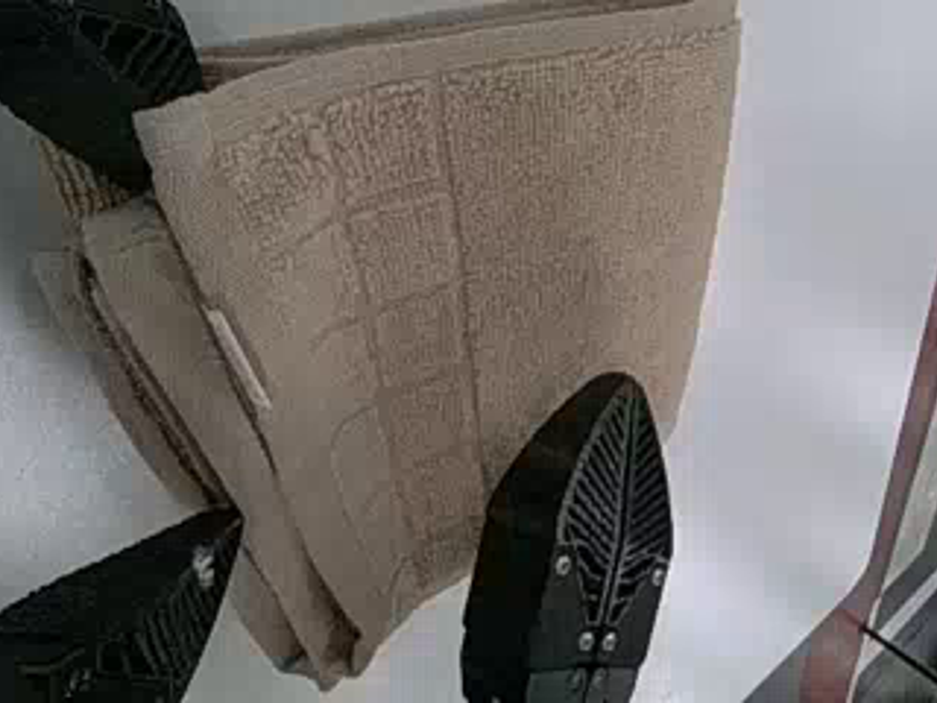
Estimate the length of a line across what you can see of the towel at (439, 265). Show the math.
Real size ≈ 20.4 cm
Endpoints: (143, 447), (733, 87)
Size in pixels = √((733 − 143)² + (447 − 87)²) = 691 px
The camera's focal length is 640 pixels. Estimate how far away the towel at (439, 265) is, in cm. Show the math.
Depth = focal length × real size / size in pixels = 640 × 20.4 / 691 = 18.9 cm
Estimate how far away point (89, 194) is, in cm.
14.5
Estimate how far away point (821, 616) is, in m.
0.708
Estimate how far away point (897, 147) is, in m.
0.367
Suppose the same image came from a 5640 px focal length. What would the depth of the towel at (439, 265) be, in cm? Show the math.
Depth = focal length × real size / size in pixels = 5640 × 20.4 / 691 = 166.5 cm
